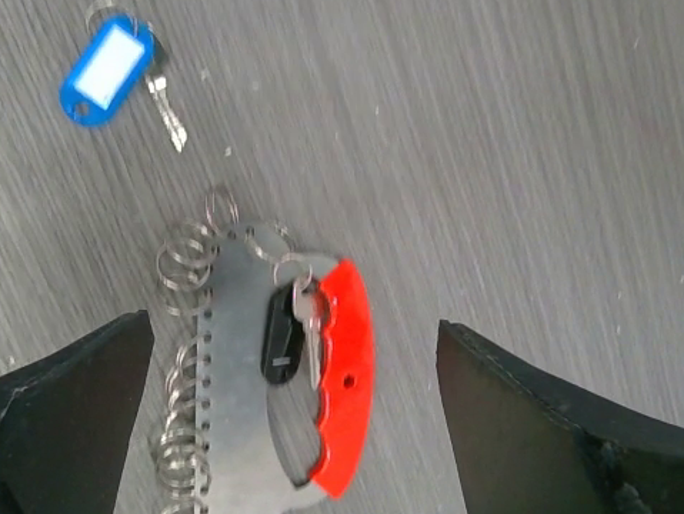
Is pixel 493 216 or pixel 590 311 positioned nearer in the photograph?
pixel 493 216

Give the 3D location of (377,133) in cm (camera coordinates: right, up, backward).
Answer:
(1.7, 6.0, -27.7)

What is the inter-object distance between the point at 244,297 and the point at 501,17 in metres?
0.202

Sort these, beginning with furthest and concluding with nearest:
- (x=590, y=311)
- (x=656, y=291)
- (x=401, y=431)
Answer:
(x=656, y=291), (x=590, y=311), (x=401, y=431)

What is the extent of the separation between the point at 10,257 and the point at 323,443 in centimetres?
16.3

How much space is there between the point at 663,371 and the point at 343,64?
29.2cm

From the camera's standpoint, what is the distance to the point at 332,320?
0.869 ft

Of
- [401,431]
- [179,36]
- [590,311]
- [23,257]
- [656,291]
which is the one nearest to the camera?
[23,257]

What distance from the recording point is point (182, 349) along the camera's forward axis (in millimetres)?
241

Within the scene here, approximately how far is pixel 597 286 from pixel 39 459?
1.093 feet

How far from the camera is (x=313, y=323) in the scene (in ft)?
0.861

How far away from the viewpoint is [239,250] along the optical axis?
250 millimetres

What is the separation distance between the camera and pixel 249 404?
25.5cm

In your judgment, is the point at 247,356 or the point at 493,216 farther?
the point at 493,216

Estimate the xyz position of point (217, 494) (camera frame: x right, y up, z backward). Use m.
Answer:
(-0.057, -0.109, -0.251)

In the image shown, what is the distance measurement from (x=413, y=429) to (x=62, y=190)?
20.7 cm

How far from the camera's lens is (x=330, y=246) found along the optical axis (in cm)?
27.0

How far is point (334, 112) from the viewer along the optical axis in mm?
267

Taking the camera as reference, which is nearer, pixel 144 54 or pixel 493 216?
pixel 144 54

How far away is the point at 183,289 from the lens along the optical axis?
24.0 cm

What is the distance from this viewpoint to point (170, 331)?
23.9 centimetres

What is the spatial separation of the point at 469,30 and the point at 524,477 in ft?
0.844

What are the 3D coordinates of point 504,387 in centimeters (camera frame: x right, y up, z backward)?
(2.9, -2.4, -10.2)
